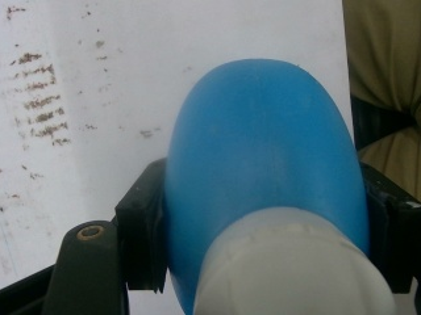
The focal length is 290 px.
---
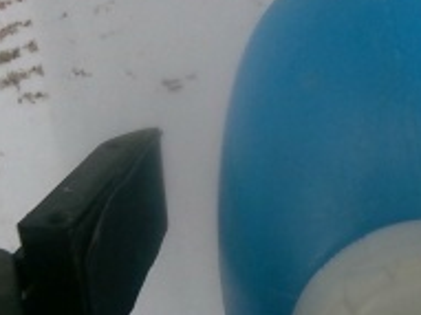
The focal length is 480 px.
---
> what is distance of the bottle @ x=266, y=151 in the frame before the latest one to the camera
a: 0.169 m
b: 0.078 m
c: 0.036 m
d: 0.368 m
b
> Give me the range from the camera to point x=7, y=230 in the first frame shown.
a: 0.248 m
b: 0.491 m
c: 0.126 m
a
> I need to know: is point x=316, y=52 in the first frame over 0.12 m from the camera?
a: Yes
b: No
a
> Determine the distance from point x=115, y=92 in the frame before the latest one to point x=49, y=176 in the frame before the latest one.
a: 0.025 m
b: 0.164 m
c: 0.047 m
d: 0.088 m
d
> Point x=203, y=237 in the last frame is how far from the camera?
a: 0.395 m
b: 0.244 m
b
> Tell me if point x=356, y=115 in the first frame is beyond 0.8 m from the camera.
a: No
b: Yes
a
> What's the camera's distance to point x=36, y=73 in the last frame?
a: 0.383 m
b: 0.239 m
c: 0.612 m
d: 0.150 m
b
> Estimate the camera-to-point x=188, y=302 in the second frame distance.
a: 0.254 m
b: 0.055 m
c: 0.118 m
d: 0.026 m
a
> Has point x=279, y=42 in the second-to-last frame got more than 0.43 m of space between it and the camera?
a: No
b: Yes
a
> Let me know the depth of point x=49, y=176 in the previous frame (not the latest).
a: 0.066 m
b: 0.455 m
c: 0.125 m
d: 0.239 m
d
